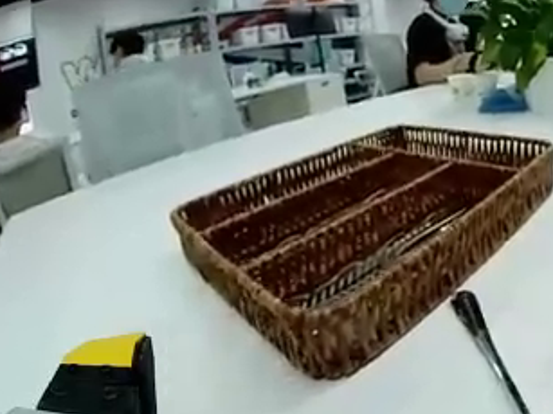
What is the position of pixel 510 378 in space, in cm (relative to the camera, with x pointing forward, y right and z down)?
(15.9, 11.6, 9.7)

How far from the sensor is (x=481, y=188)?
33.4cm

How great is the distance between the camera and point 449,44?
1382 millimetres

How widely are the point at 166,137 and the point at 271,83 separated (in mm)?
2457

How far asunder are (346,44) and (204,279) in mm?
5634

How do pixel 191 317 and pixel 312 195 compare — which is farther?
pixel 312 195

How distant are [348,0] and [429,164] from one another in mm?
5869

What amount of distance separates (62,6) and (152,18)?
140.7cm

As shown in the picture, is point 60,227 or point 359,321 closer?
point 359,321

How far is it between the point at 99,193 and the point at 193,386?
0.613 metres

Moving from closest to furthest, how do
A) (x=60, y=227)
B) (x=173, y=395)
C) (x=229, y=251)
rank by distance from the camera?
1. (x=173, y=395)
2. (x=229, y=251)
3. (x=60, y=227)

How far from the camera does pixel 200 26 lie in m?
4.711

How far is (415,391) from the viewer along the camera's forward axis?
17.9 centimetres

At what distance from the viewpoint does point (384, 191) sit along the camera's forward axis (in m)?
0.422

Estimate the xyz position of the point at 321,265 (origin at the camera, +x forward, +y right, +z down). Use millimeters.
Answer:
(288, 33, 45)

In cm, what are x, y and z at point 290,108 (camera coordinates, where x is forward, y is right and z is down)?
(321.2, 11.1, -83.9)

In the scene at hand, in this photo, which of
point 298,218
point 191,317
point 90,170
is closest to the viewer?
point 191,317

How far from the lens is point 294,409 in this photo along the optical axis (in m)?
0.191

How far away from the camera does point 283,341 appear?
220 mm

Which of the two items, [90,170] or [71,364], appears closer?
[71,364]

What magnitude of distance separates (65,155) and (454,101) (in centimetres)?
154.0

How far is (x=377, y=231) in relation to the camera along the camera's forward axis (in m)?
0.314

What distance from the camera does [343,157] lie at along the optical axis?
1.586ft
